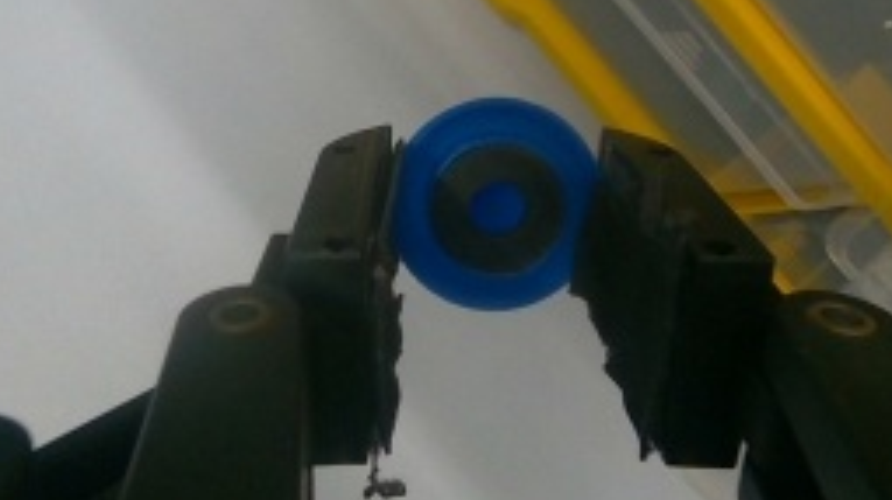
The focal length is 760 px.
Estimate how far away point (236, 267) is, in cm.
28.1
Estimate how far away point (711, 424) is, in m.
0.08
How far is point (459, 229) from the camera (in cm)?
8.6
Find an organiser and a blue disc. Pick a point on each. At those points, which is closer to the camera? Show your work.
Organiser: at (634, 12), depth ≈ 20.7 cm
Blue disc: at (498, 162), depth ≈ 8.4 cm
Depths: 8.4 < 20.7
Closer to the camera: blue disc
